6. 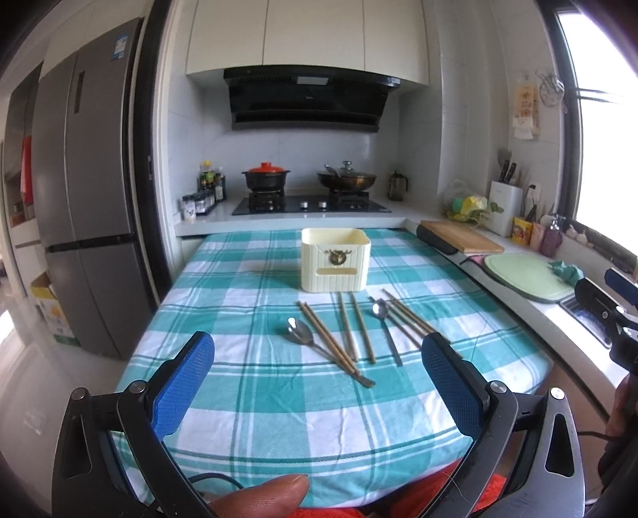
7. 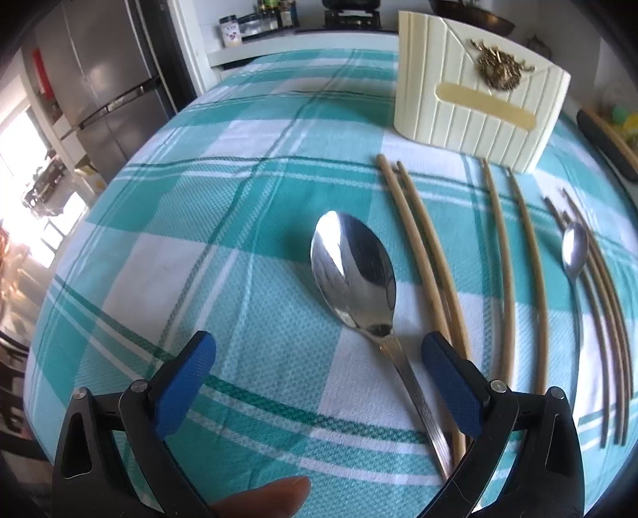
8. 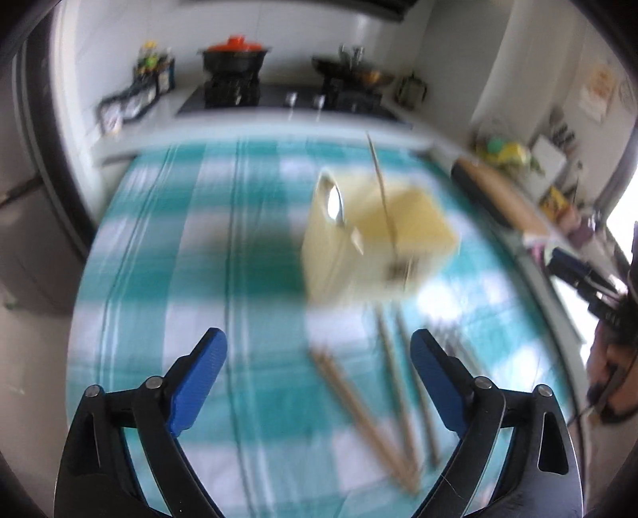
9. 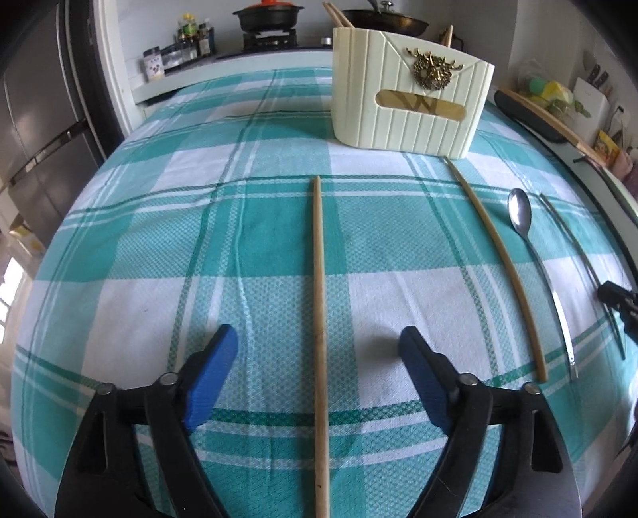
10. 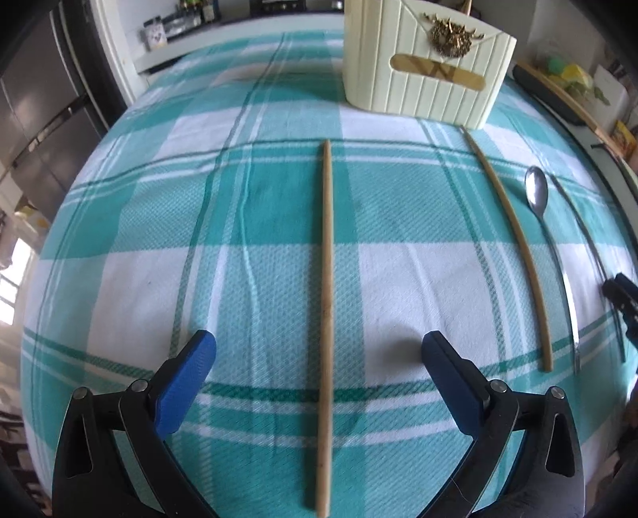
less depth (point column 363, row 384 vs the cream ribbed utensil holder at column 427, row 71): Point column 363, row 384
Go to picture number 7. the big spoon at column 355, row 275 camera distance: 5 in
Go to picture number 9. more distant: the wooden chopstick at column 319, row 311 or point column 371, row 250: Point column 371, row 250
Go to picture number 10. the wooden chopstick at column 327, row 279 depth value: 5 in
